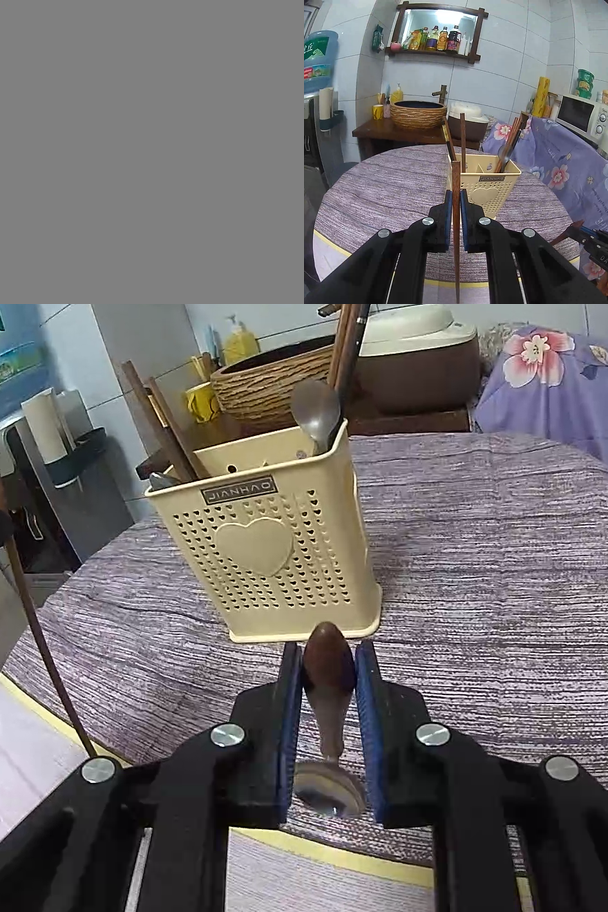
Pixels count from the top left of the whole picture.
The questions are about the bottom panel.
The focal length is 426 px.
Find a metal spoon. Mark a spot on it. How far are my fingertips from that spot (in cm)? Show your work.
Where the fingertips would meet: pixel (331, 663), depth ~ 12.9 cm
Metal spoon: pixel (317, 407), depth ~ 28.9 cm
Forward = object depth - fingertip depth = 28.9 - 12.9 = 16.0 cm
Right of the fingertips ~ -0.8 cm
Down from the fingertips ~ -13.4 cm
Straight-line distance = sqrt(forward**2 + right**2 + down**2) = sqrt(16.0**2 + (-0.8)**2 + (-13.4)**2) = 20.9 cm
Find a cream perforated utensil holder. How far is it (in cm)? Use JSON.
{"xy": [279, 542], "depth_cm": 28.8}
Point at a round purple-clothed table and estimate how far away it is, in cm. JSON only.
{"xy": [535, 597], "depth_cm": 30.9}
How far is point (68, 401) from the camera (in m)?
0.95
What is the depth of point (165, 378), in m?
1.10
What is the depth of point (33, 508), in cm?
88.4
